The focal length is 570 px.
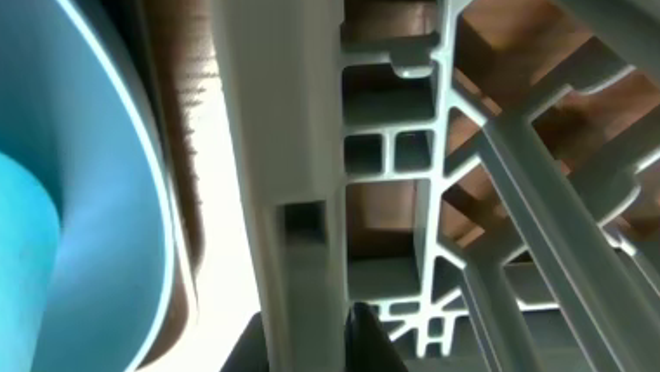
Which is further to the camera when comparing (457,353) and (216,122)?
(457,353)

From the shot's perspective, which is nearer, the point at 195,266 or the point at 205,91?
the point at 205,91

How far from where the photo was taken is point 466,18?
0.148 m

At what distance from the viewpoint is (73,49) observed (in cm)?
13.3

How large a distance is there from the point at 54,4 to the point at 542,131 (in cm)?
13.8

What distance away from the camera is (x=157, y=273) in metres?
0.133

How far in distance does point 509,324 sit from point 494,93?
63mm

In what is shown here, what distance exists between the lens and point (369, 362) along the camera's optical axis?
7.5 cm

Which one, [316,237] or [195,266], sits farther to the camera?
[195,266]

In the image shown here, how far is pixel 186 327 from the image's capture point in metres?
0.210

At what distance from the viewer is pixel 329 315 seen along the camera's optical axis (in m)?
0.068

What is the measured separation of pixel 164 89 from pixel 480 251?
0.343 ft

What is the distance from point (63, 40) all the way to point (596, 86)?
0.438 feet

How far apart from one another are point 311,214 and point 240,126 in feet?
0.044

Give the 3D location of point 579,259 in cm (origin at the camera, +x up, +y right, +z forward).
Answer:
(-1.5, 5.1, 12.1)

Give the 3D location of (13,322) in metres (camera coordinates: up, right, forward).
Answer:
(-0.033, -0.078, 0.135)

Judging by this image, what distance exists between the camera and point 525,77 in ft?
0.524

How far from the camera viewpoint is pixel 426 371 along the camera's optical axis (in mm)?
195

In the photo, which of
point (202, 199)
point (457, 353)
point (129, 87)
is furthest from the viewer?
point (457, 353)

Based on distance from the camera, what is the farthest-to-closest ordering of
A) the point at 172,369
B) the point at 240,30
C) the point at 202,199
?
the point at 172,369 > the point at 202,199 > the point at 240,30

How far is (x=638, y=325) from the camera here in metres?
0.111

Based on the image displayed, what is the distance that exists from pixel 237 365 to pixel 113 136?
3.64 inches

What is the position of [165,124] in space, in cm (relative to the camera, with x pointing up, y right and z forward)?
(1.7, -4.6, 15.5)
